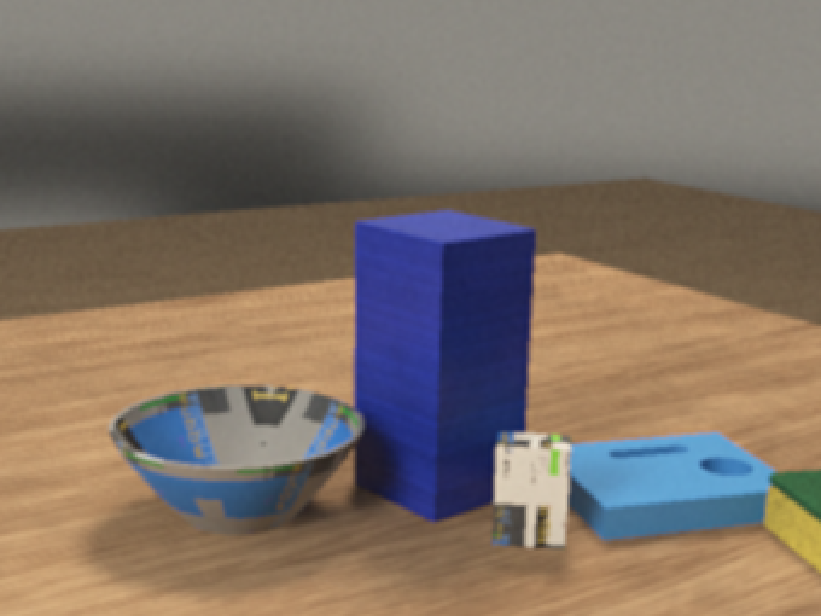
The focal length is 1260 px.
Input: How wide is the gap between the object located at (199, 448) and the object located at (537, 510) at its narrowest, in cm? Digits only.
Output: 7
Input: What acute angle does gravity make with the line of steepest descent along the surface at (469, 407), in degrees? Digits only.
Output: 0
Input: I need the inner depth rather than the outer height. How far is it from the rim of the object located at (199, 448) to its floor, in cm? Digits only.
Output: 5
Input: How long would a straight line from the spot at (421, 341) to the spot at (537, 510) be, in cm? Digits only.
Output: 10
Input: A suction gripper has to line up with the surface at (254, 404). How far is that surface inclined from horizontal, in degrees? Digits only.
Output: 61
